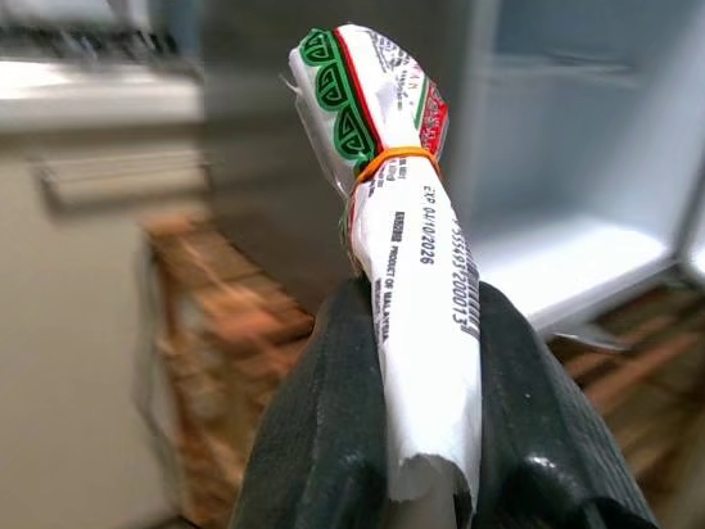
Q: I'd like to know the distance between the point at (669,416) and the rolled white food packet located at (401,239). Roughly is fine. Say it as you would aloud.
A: Eight hundred one millimetres
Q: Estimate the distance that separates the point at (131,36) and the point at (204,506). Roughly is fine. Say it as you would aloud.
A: Seven hundred twenty-seven millimetres
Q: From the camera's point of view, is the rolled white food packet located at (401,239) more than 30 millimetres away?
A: Yes
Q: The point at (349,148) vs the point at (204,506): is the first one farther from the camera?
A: No
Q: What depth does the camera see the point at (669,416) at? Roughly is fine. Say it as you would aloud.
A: Seven hundred eleven millimetres
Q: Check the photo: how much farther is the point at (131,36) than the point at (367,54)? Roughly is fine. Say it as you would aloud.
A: Six hundred eighty-one millimetres
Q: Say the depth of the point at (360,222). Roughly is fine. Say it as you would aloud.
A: Eighty-nine millimetres
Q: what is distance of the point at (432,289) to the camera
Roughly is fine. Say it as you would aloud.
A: Sixty-nine millimetres
